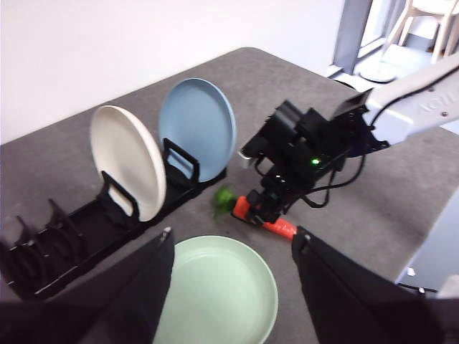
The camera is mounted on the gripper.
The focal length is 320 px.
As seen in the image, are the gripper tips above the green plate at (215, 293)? Yes.
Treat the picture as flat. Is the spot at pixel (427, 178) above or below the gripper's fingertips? Above.
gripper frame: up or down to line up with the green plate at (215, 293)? Down.
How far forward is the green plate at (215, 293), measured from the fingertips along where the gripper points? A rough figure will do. 29 cm.
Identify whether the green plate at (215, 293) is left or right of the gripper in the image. Left.
